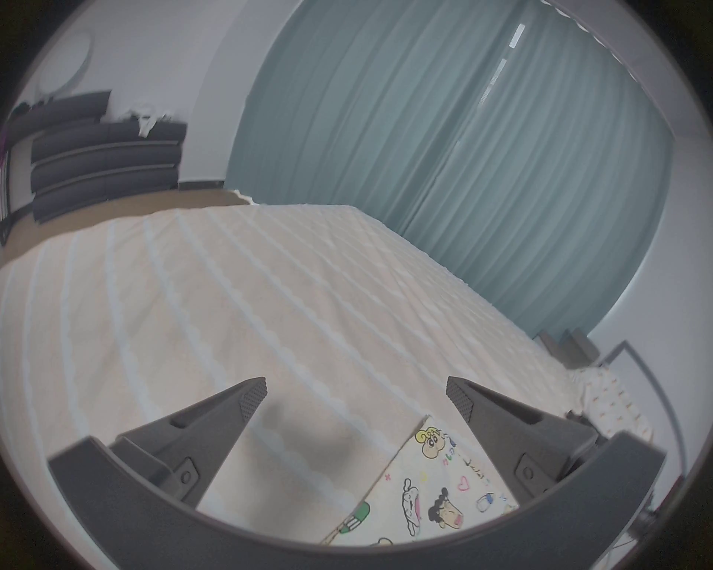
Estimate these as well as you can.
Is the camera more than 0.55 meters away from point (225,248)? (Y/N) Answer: N
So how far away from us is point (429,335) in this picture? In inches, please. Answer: 15.2 inches
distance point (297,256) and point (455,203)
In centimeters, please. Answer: 99.1 centimeters
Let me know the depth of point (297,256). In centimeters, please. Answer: 39.2 centimeters
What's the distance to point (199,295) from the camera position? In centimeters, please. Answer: 21.1 centimeters
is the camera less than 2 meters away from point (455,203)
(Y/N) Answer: Y
